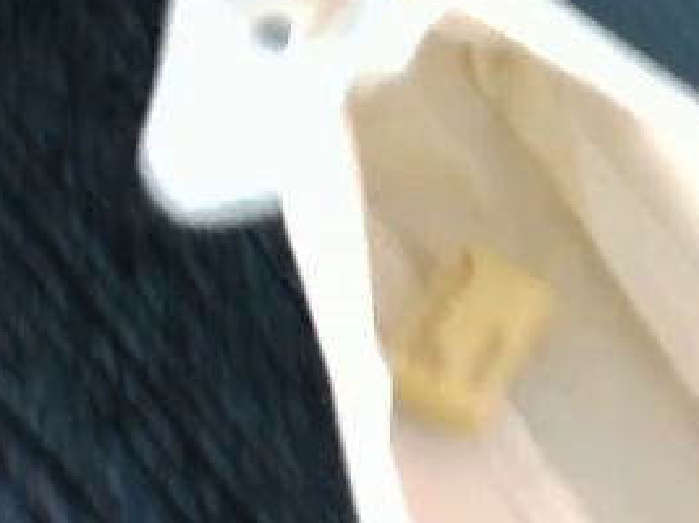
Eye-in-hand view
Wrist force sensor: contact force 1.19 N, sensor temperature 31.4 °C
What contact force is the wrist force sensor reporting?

1.19 N

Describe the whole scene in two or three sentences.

A blurry close-up shows a small yellow block resting in a hollow with a beige interior and a bright white edge. A rounded white part is visible toward the upper left. Behind everything is a dark, streaky surface.

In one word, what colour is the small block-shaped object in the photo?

Yellow

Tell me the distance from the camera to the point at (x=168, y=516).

About 0.280 m from the camera.

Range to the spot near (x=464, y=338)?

It's 0.271 m away.

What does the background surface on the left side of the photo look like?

It is a very dark, nearly black surface with a streaky texture.

